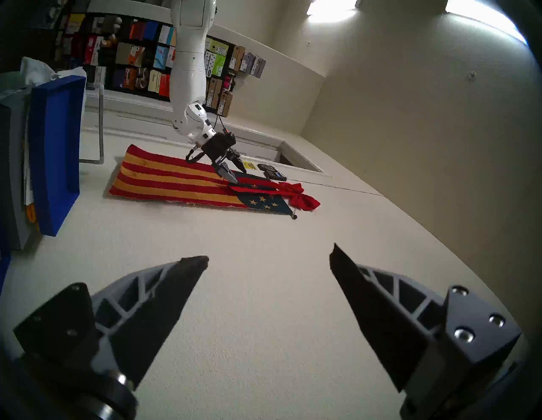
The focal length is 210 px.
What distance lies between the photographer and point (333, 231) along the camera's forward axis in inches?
37.87

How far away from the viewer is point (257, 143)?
2284 millimetres

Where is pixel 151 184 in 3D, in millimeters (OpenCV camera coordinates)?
(-437, -80, 745)

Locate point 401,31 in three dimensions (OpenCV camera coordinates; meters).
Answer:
(1.326, -1.727, 1.617)

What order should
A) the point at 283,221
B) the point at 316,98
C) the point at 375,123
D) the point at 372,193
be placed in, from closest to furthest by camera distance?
the point at 283,221 → the point at 372,193 → the point at 375,123 → the point at 316,98

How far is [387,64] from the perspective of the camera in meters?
1.808

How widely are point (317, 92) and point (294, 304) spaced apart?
9.446ft

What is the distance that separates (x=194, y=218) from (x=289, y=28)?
14.116ft

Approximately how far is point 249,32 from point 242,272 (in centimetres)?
463.2

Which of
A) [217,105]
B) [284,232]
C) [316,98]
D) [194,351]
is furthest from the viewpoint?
[316,98]

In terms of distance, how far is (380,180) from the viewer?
1911 mm

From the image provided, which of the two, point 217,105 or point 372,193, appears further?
point 217,105

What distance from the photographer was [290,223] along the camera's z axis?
881mm

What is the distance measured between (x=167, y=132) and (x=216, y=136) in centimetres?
140.4

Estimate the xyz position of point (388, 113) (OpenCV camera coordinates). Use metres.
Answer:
(1.157, -0.884, 1.835)

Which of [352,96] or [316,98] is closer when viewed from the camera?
[352,96]

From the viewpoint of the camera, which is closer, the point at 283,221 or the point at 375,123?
the point at 283,221

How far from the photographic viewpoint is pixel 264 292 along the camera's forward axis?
53.8 centimetres

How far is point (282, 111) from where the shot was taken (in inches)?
105.50

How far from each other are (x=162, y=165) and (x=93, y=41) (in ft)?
5.976

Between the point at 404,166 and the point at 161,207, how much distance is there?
1.913 metres

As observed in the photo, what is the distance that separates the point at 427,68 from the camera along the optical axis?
1.465 metres

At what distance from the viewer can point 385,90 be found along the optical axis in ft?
6.070
